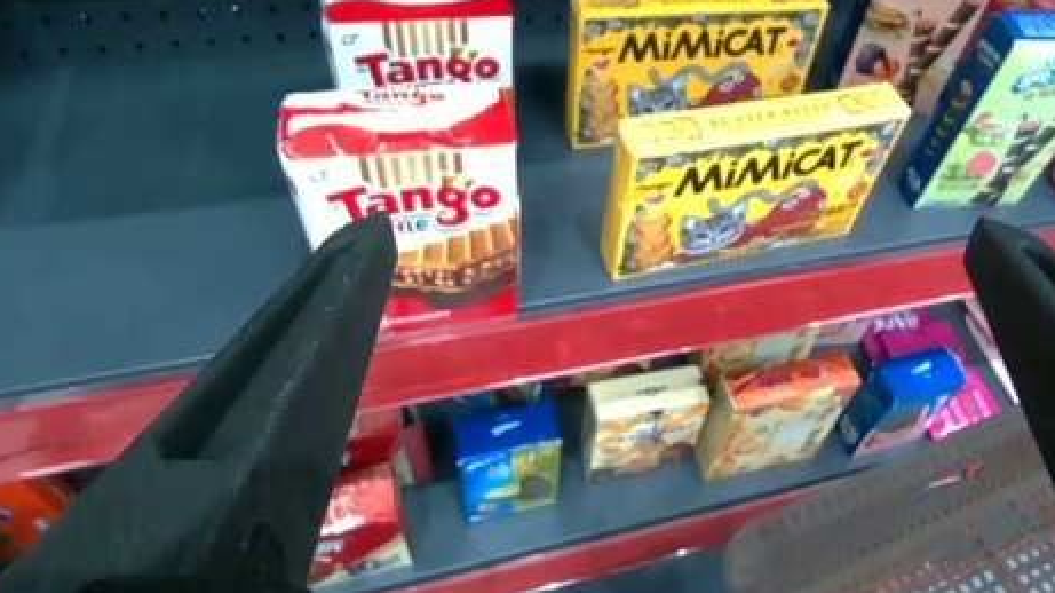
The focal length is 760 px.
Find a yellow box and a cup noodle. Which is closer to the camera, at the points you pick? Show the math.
Yellow box: pixel (685, 49), depth ≈ 51.4 cm
Cup noodle: pixel (415, 30), depth ≈ 40.7 cm
Depths: 40.7 < 51.4
Closer: cup noodle
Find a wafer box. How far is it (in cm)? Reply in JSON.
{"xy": [1044, 62], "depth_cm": 45.0}
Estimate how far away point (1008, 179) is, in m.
0.535
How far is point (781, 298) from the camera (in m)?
0.500
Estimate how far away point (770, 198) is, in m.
0.458
